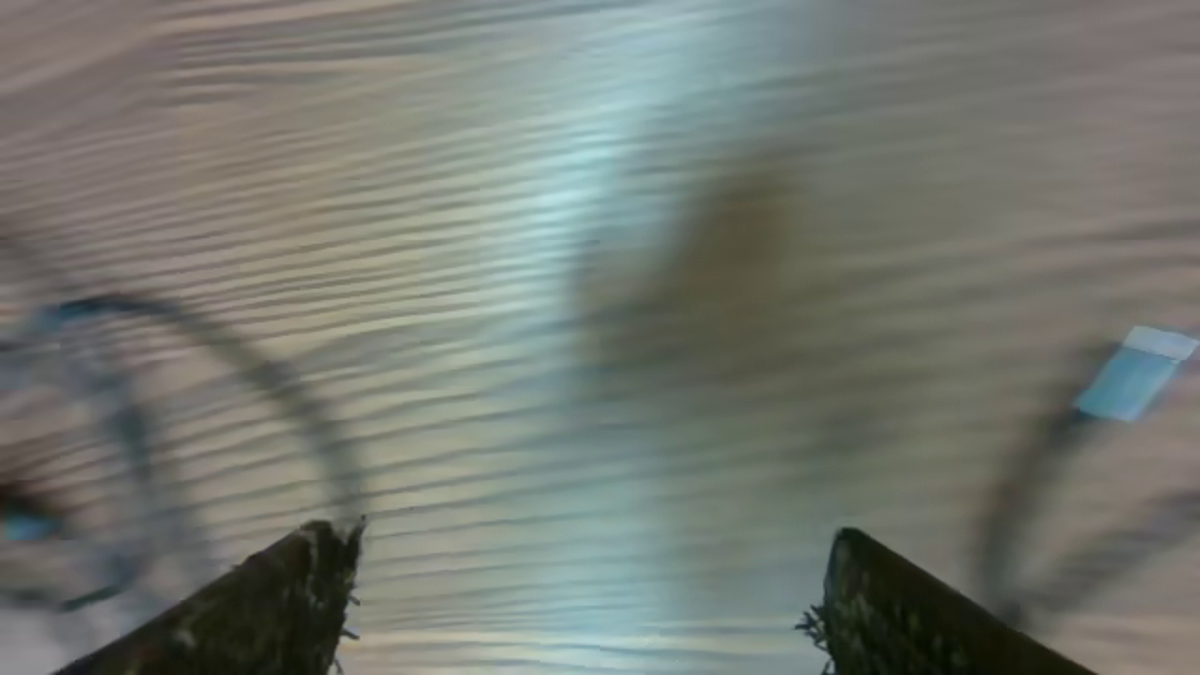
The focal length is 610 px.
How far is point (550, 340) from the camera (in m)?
0.19
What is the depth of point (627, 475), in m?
0.20
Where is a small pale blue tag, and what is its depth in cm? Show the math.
Position in the image: (1135, 372)
Endpoints: (1114, 354), (1158, 392)
Size in the image = sqrt((1158 - 1114)**2 + (392 - 354)**2) = 58 px
True size ~ 1.7 cm
Depth = focal length * true size / size in the image = 610 * 1.7 / 58 = 17.9 cm
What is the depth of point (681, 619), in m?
0.21
